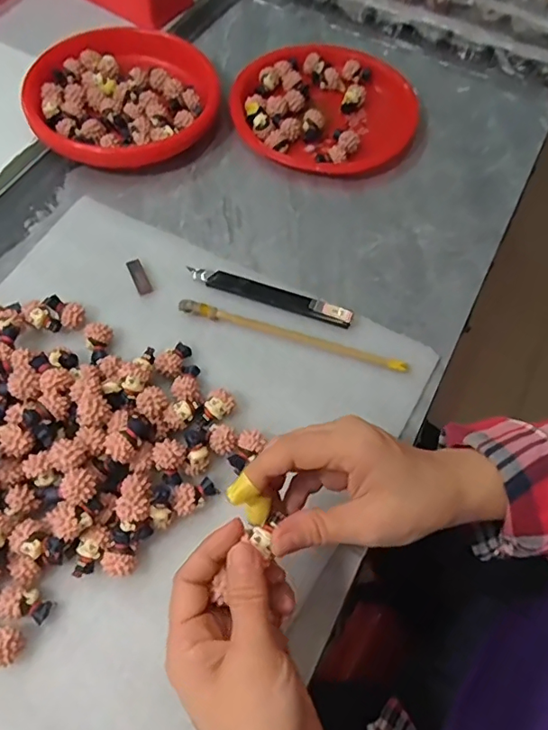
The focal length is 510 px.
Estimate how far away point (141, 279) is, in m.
0.418
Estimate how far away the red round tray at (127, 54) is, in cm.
50.6
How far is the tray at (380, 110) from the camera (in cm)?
50.9
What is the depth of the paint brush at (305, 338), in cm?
39.7
